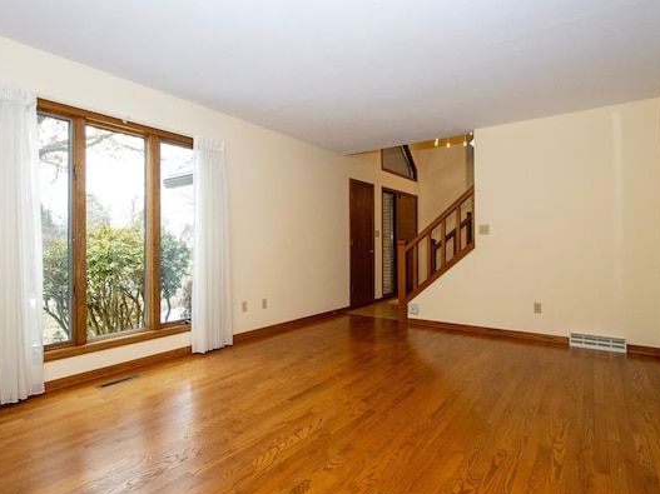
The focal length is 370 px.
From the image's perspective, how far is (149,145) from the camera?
141 inches

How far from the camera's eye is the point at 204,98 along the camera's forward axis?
3.74m

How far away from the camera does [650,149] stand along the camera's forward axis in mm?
4017

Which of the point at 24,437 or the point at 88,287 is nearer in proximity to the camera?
the point at 24,437

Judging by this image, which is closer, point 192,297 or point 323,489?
point 323,489

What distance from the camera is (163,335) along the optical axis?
11.9 ft

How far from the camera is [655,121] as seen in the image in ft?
13.1

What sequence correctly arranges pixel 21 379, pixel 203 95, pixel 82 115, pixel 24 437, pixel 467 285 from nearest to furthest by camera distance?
pixel 24 437 → pixel 21 379 → pixel 82 115 → pixel 203 95 → pixel 467 285

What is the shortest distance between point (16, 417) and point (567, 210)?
5442 millimetres

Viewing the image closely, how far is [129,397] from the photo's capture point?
2717 mm

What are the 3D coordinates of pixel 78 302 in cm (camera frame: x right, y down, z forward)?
(-210, 46, 301)

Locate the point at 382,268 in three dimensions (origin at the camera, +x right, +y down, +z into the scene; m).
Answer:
(1.00, 0.41, 7.32)

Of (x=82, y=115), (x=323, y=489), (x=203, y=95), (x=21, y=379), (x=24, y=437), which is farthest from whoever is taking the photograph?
(x=203, y=95)

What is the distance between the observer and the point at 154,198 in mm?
3580

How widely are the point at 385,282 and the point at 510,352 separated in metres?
3.53

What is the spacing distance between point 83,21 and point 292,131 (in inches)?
110

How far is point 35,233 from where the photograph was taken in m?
2.65

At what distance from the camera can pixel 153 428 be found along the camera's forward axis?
2247mm

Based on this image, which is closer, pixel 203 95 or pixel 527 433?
pixel 527 433

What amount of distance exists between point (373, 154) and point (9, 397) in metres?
6.13

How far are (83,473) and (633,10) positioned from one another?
4.08 meters

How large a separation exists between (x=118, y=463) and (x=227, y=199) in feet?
9.24

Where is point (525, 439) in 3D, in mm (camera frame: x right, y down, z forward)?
(1110, 1101, 2191)
